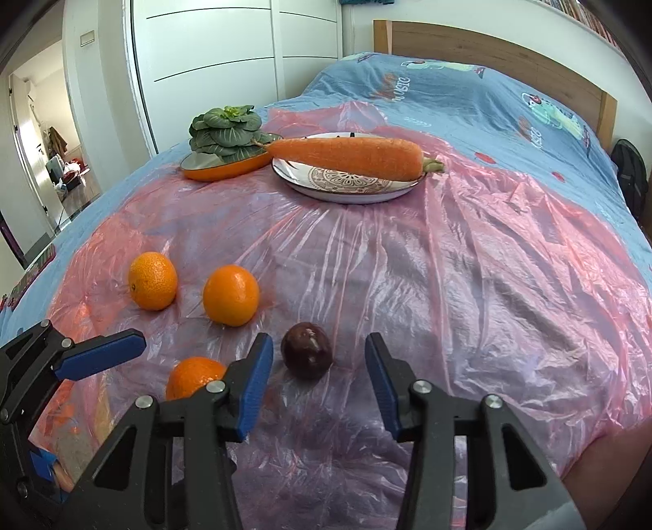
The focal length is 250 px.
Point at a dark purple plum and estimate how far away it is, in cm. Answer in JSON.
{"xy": [306, 350], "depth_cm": 11.7}
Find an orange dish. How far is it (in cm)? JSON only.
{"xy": [220, 171], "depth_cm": 29.4}
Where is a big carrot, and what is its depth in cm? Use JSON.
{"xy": [346, 157], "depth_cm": 24.9}
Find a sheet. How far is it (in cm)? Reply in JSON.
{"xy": [468, 265], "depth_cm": 15.4}
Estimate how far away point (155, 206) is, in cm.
25.8
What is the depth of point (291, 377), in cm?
12.5
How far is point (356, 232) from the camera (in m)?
0.196
